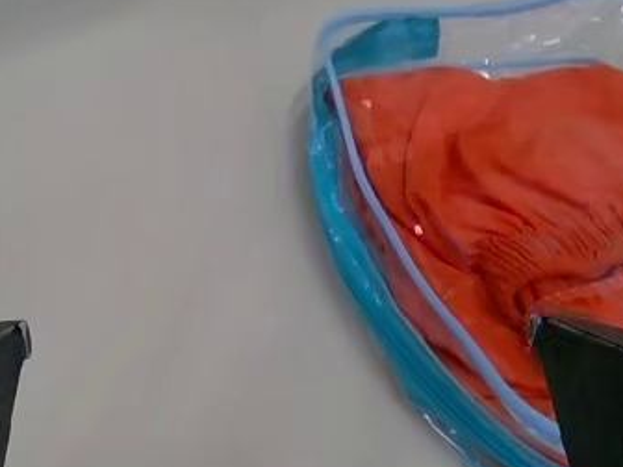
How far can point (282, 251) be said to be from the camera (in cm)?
27.3

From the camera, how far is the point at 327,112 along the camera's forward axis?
27.8cm

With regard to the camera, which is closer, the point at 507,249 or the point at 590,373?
the point at 590,373

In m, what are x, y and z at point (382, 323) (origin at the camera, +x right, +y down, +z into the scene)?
(0.023, 0.029, 0.237)

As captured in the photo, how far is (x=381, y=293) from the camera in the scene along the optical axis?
9.47 inches

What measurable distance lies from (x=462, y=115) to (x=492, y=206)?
0.147 feet

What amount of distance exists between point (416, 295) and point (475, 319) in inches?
0.78

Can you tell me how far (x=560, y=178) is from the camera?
26.0 centimetres

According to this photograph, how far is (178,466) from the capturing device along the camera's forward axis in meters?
0.21

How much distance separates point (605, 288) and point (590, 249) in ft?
0.05

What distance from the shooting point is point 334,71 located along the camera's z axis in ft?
0.96

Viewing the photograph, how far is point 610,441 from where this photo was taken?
0.276 feet

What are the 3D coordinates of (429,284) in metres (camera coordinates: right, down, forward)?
(0.037, 0.017, 0.239)

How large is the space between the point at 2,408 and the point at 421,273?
0.555ft

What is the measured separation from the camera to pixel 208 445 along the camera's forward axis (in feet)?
0.72

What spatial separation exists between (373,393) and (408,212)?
6.3 cm

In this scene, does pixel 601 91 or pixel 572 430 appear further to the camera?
pixel 601 91

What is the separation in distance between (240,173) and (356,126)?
0.173ft

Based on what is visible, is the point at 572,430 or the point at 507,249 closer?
the point at 572,430

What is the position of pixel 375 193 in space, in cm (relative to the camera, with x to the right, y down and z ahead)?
(2.2, -1.3, 25.6)

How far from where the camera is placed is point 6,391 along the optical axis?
91 mm
